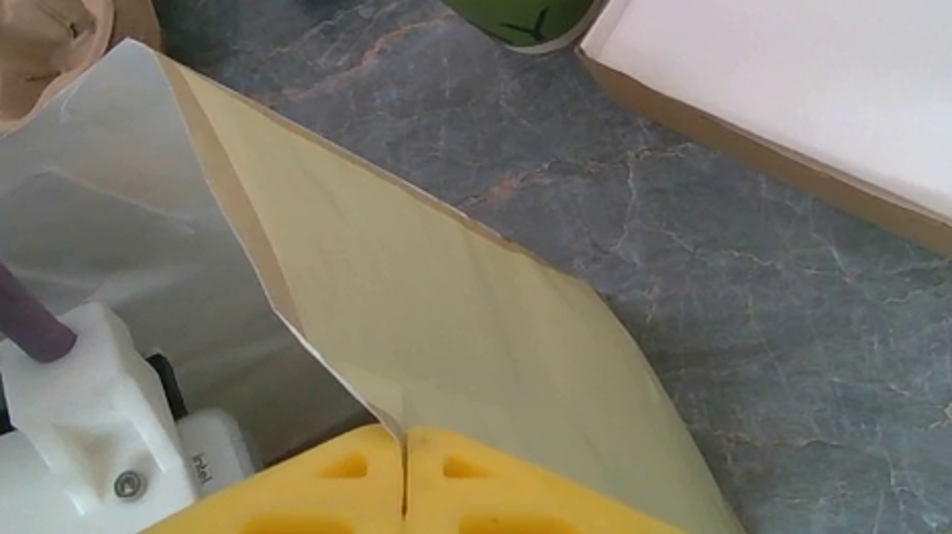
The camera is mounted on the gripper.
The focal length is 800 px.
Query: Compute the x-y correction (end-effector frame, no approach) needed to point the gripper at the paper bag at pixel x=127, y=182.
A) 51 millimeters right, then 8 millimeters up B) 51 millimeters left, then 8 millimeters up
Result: B)
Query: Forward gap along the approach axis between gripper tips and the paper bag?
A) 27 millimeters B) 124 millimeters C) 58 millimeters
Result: C)
